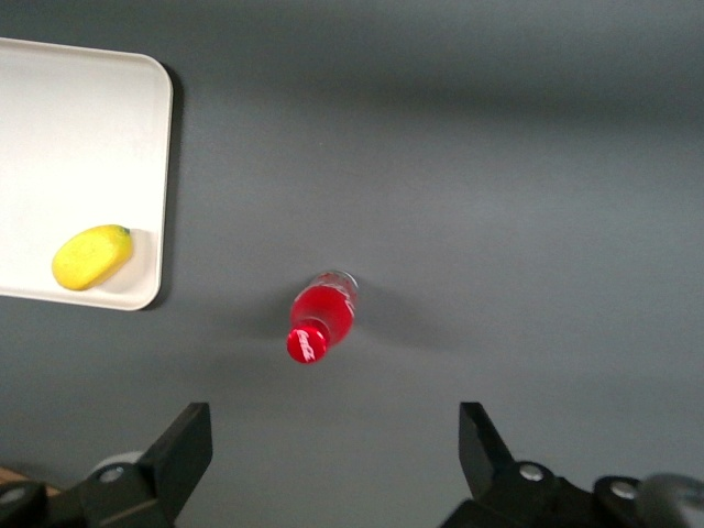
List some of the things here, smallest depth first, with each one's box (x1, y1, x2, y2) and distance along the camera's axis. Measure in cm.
1. red bottle: [287, 271, 358, 363]; 30.4 cm
2. yellow mango: [52, 224, 133, 290]; 41.3 cm
3. white tray: [0, 38, 173, 310]; 44.3 cm

